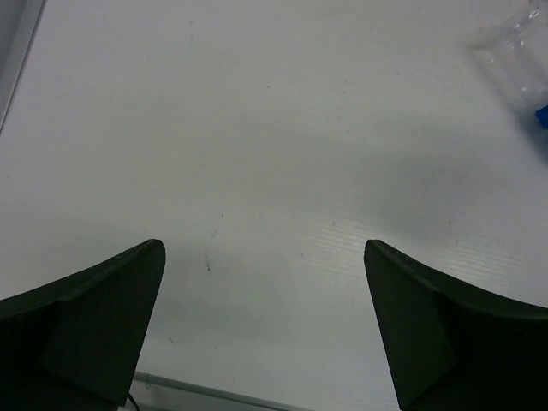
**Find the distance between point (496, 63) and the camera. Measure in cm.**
37.9 centimetres

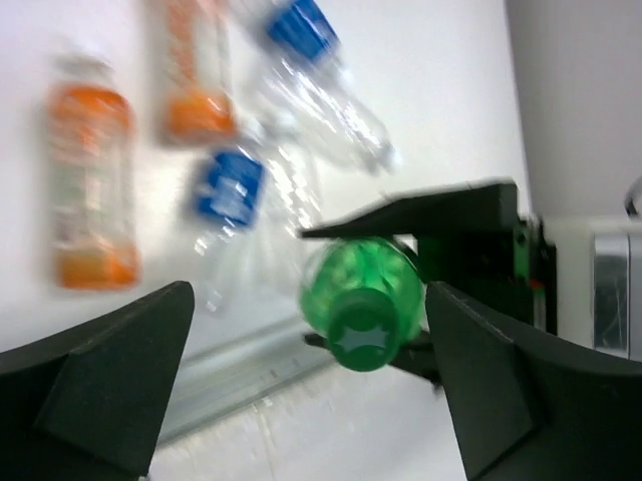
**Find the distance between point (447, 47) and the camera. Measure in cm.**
64.5 centimetres

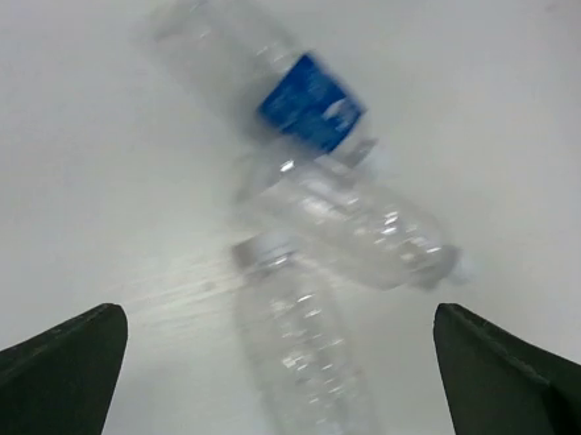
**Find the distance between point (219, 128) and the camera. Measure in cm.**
43.7 centimetres

